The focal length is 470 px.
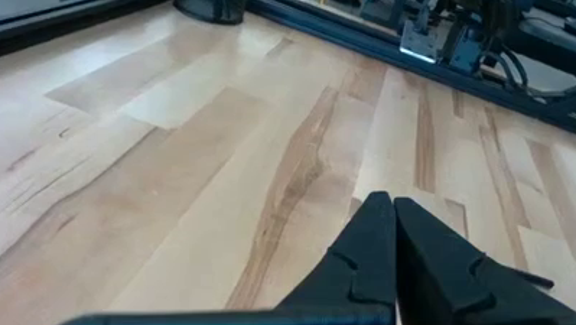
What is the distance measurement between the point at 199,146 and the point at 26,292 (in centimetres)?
14.3

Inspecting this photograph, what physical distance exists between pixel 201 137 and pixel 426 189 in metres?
0.174

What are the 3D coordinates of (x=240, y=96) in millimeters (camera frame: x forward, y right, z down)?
(409, -39, -57)

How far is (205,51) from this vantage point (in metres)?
0.469

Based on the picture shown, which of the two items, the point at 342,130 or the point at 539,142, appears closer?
the point at 342,130

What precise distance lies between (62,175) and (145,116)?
3.26 inches

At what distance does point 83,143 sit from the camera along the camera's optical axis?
11.90 inches

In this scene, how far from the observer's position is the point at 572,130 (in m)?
0.569

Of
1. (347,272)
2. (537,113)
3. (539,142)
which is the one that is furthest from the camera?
(537,113)

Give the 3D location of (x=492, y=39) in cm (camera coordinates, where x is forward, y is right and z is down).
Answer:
(55.8, 26.1, -15.6)

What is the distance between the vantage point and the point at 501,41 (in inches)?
21.90

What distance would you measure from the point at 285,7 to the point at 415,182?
34.9cm

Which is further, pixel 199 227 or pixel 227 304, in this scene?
pixel 199 227

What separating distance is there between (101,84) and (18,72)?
0.052 meters

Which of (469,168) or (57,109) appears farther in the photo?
(469,168)

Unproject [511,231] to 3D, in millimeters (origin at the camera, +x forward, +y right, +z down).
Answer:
(339, 170, 53)

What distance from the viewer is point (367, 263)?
0.072 m

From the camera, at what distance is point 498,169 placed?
0.422m

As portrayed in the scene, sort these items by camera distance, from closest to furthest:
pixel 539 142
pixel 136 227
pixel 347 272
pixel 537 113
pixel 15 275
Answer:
pixel 347 272, pixel 15 275, pixel 136 227, pixel 539 142, pixel 537 113

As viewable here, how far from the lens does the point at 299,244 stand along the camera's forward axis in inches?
10.79

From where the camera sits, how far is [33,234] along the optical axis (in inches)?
9.34

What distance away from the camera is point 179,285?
9.14 inches

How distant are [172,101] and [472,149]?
284 mm
